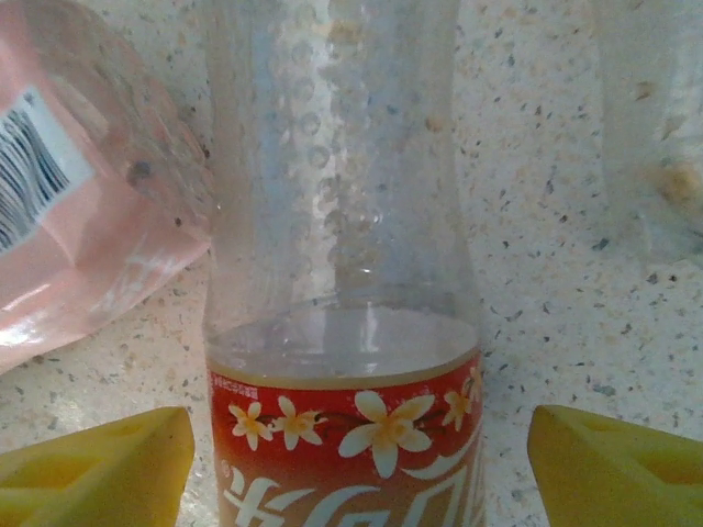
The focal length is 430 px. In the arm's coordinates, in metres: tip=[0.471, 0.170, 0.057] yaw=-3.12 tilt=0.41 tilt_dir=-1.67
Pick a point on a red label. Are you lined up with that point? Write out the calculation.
Red label: pixel (385, 455)
Going straight down, the gripper lands at: (359, 427)
Error right in the picture ≈ 0.003 m
Error up in the picture ≈ 0.004 m
Picture right, in the arm's axes = (cos(yaw), sin(yaw)) = (cos(-3.12), sin(-3.12)) = (-1.000, -0.022)
Picture up, in the arm's axes = (-sin(yaw), cos(yaw)) = (0.022, -1.000)
Move = error right × picture right + error up × picture up = 0.003 × (-1.000, -0.022) + 0.004 × (0.022, -1.000) = (-0.003, -0.004) m
New position = tip + move = (0.471, 0.170) + (-0.003, -0.004) = (0.468, 0.166) m
Length of the move = √((-0.003)² + (-0.004)²) = 0.005 m
Lined up (within 0.02 m)? 0.005 < 0.02, so yes
